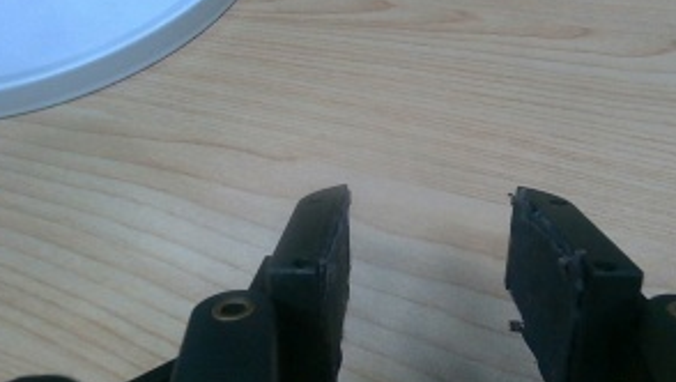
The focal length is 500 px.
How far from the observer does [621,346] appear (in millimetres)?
71

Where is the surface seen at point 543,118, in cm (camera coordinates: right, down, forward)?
(7.2, -2.5, 17.0)

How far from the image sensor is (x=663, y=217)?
14.0cm

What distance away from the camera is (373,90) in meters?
0.19

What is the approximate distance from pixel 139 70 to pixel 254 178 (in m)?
0.09

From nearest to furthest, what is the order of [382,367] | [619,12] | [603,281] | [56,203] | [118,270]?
1. [603,281]
2. [382,367]
3. [118,270]
4. [56,203]
5. [619,12]

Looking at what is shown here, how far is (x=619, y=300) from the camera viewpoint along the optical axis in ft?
0.23

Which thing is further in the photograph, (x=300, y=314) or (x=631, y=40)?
(x=631, y=40)

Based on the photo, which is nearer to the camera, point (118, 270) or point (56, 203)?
point (118, 270)

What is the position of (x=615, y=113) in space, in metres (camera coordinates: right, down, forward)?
(0.097, -0.027, 0.167)

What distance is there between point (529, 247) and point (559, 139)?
0.297ft

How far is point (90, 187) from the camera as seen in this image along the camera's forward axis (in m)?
0.18

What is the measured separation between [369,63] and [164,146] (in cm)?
8.4

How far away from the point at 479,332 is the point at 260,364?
0.273 feet

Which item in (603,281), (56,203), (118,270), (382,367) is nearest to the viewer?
(603,281)

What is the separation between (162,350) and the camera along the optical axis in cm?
13.9

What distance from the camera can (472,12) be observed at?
0.21 metres

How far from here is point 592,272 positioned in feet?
0.23

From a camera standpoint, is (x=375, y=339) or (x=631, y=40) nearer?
(x=375, y=339)

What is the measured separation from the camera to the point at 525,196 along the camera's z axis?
0.09 metres

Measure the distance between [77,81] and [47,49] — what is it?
0.078ft

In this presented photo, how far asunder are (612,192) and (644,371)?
97 millimetres

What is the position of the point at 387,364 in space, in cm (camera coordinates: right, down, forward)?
(1.3, 4.5, 12.6)
